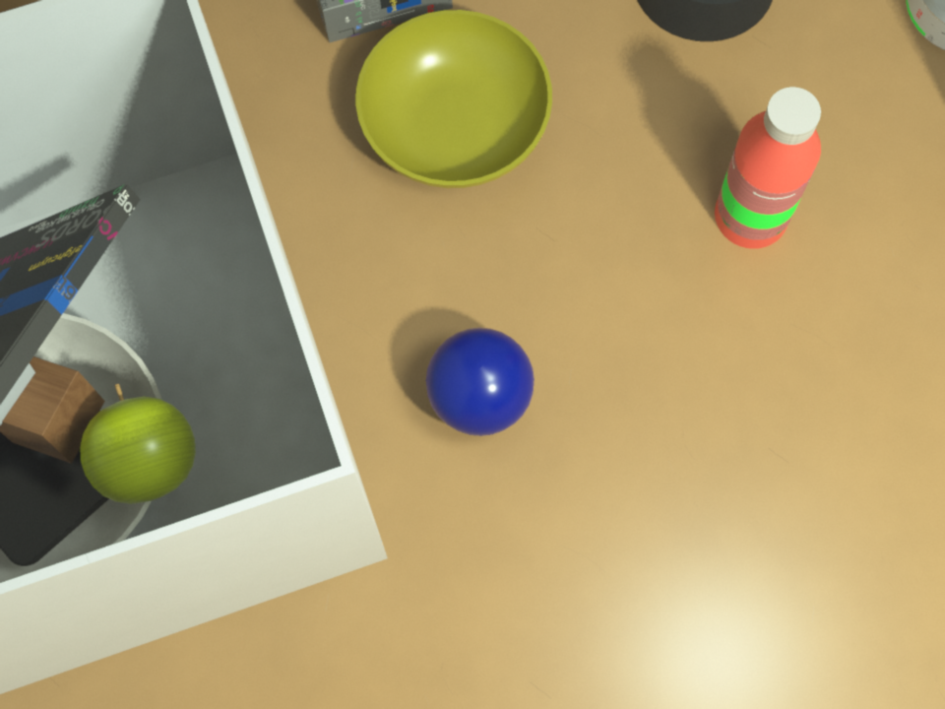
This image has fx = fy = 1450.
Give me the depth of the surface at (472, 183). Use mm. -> 933 mm
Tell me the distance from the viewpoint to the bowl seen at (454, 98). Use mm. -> 989 mm
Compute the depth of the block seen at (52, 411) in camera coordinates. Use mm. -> 814 mm
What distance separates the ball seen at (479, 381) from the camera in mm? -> 860 mm
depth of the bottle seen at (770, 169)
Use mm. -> 854 mm
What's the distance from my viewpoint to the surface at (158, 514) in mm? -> 901 mm
